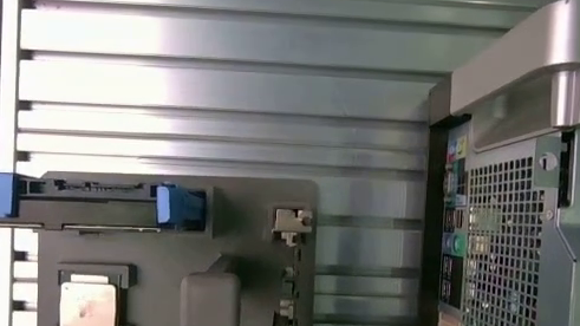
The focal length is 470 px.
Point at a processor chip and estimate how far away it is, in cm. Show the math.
Location: (86, 304)
Opposite edges: (59, 310), (116, 310)
Size in pixels = 116 - 59 = 57 px
Real size ≈ 4.3 cm
Distance = focal length × real size / size in pixels = 470 × 4.3 / 57 = 35.5 cm
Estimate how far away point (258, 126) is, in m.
0.371
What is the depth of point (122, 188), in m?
0.217
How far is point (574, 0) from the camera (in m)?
0.207
